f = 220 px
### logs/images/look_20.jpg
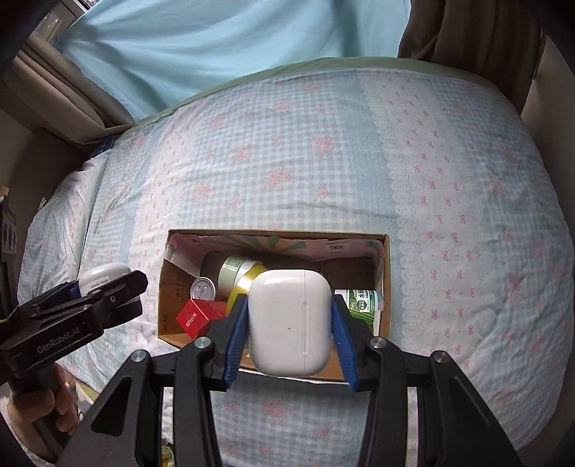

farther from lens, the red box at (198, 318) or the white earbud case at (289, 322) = the red box
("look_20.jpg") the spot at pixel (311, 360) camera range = 9.5 cm
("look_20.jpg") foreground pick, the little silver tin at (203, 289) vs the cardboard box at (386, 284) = the cardboard box
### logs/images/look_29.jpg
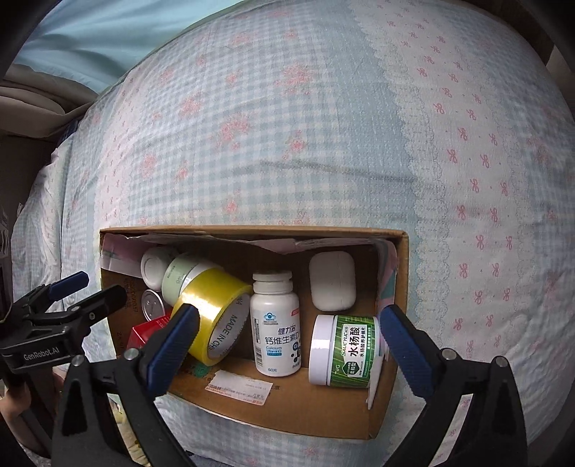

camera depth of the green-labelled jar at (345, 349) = 15.0 cm
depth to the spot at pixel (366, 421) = 13.1 cm
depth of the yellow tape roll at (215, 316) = 16.8 cm
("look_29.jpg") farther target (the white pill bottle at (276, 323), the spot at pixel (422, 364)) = the white pill bottle at (276, 323)
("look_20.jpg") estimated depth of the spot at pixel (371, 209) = 32.9 cm
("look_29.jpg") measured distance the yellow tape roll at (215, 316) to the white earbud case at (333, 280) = 11.1 cm
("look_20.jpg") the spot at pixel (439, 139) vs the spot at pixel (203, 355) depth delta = 25.2 cm
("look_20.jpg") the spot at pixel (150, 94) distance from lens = 72.3 cm
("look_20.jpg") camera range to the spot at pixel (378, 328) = 21.6 cm
